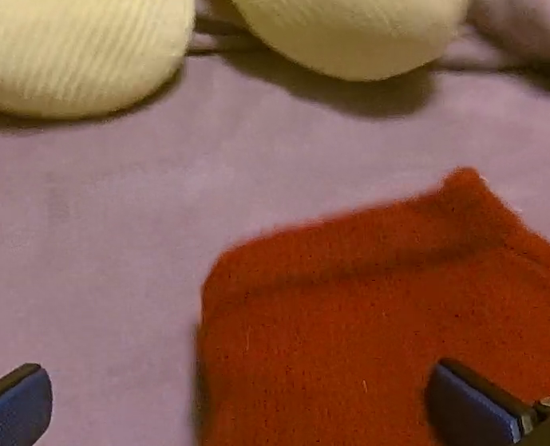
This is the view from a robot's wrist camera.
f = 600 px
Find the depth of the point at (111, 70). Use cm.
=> Depth: 30.2 cm.
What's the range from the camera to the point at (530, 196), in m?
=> About 0.323 m from the camera.
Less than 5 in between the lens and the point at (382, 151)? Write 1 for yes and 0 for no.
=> 0
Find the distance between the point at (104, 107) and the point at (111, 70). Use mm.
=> About 20 mm.
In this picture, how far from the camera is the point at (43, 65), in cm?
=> Estimated at 28.6 cm.
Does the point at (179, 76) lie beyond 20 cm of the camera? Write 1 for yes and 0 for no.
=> 1
